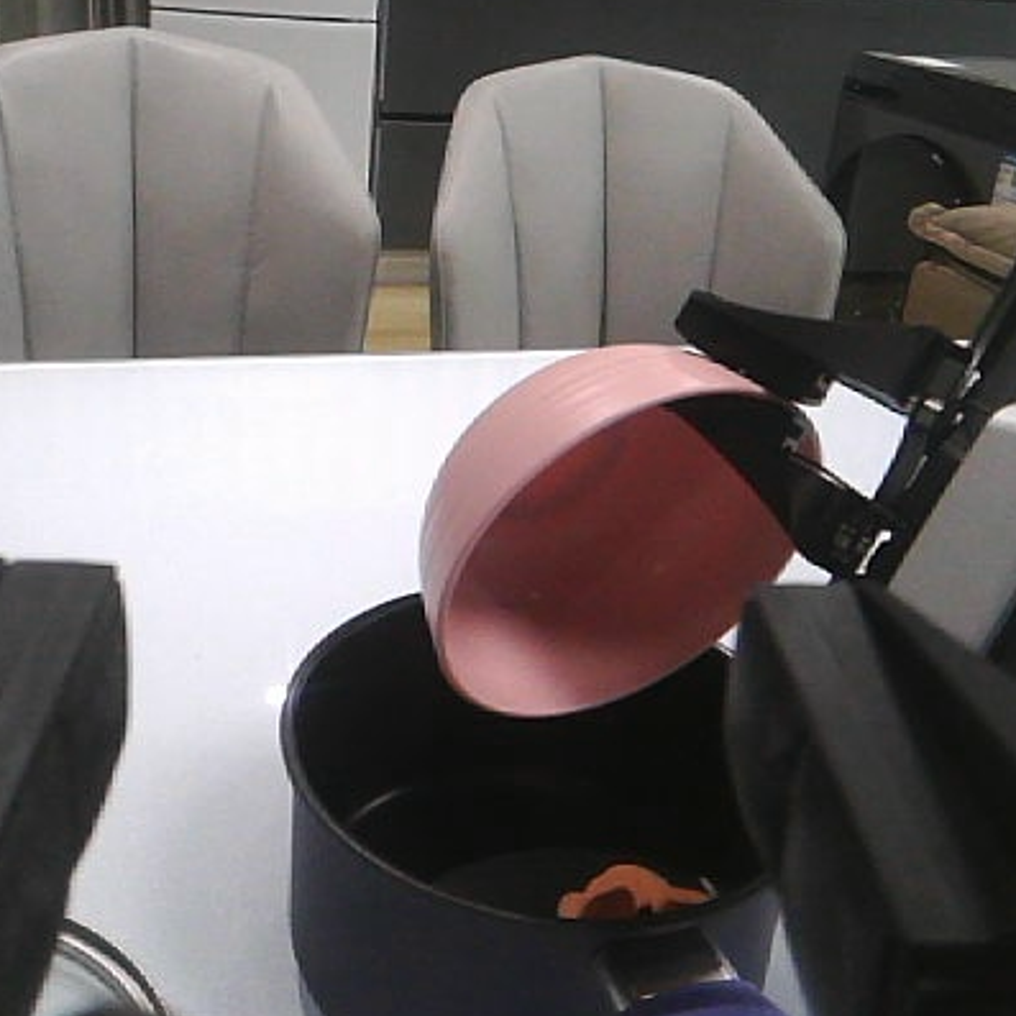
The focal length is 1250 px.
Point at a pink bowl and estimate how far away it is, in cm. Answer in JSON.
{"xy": [597, 531], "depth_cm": 41.9}
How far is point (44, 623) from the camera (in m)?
0.092
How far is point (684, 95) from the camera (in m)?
1.450
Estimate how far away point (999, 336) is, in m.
0.323
